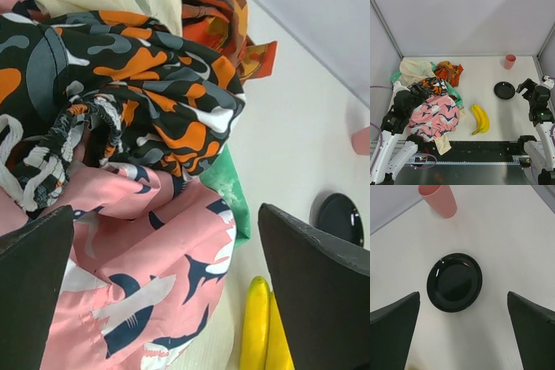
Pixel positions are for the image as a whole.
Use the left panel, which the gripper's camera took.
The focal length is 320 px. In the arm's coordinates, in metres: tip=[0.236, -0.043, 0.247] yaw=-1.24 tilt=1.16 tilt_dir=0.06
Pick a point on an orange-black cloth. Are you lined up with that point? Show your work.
Orange-black cloth: pixel (133, 100)
Spot straight below the gripper: (55, 231)
Gap right in the image ≈ 0.014 m
Gap up in the image ≈ 0.088 m
Image right, in the arm's axes = (cos(yaw), sin(yaw)) = (cos(-1.24), sin(-1.24)) = (0.325, -0.946)
Image up, in the arm's axes = (-sin(yaw), cos(yaw)) = (0.946, 0.325)
Move = gap right × image right + gap up × image up = 0.014 × (0.325, -0.946) + 0.088 × (0.946, 0.325) = (0.088, 0.015) m
New position = tip + move = (0.236, -0.043) + (0.088, 0.015) = (0.324, -0.028) m
Length of the move = √(0.088² + 0.015²) = 0.089 m
Lined up (within 0.02 m)? 0.089 ≥ 0.02, so no
